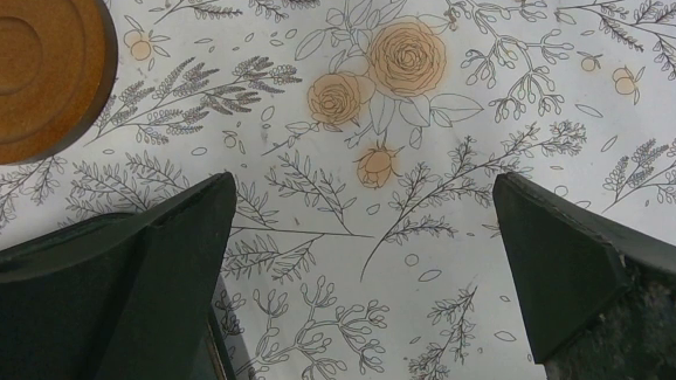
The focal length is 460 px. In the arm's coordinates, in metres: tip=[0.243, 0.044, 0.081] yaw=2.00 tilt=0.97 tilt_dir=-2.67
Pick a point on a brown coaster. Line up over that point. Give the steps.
Brown coaster: pixel (52, 34)
Where the gripper would land: (375, 180)
Error right in the picture ≈ -0.161 m
Error up in the picture ≈ 0.073 m
Picture right, in the arm's axes = (cos(yaw), sin(yaw)) = (cos(2.00), sin(2.00)) = (-0.416, 0.909)
Picture up, in the arm's axes = (-sin(yaw), cos(yaw)) = (-0.909, -0.416)
Move = error right × picture right + error up × picture up = -0.161 × (-0.416, 0.909) + 0.073 × (-0.909, -0.416) = (0.001, -0.177) m
New position = tip + move = (0.243, 0.044) + (0.001, -0.177) = (0.244, -0.133) m
Length of the move = √(0.001² + (-0.177)²) = 0.177 m
Already lined up (within 0.02 m)? 0.177 ≥ 0.02, so no
